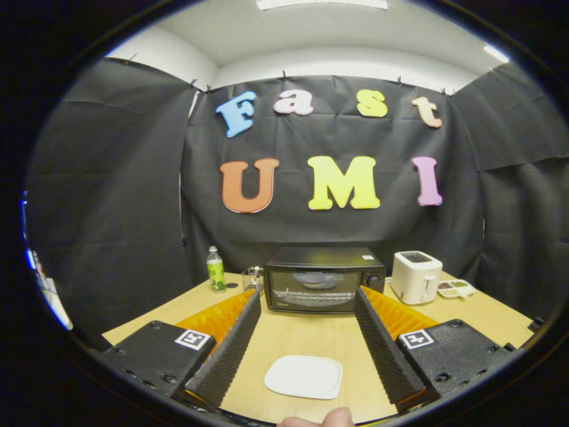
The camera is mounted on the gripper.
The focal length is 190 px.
* **pixel (270, 153) to pixel (246, 314) depth separation:** 34 inches
* **pixel (306, 202) to the wooden bench at (308, 338) depth separation:** 21 inches
* **pixel (370, 230) to pixel (398, 287) depth separation:** 11 inches
* **pixel (283, 225) to pixel (385, 326) depth separation:** 33 inches
* **the wooden bench at (308, 338) to pixel (270, 153) straight line:** 37 inches
* **pixel (370, 230)–pixel (398, 287) distance:** 14 inches
